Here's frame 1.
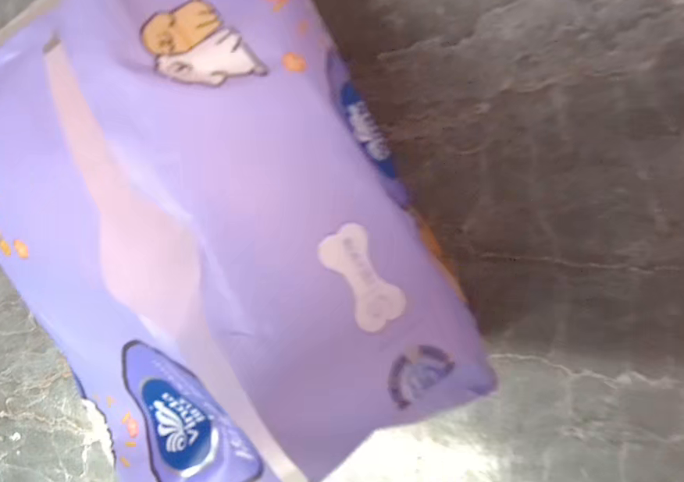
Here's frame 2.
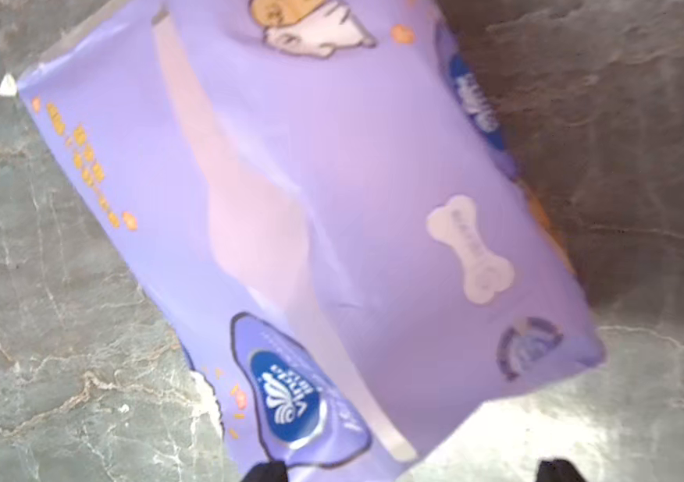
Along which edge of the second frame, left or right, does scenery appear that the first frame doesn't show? left
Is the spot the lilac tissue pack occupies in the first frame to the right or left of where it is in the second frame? left
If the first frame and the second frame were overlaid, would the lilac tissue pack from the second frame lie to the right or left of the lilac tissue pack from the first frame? right
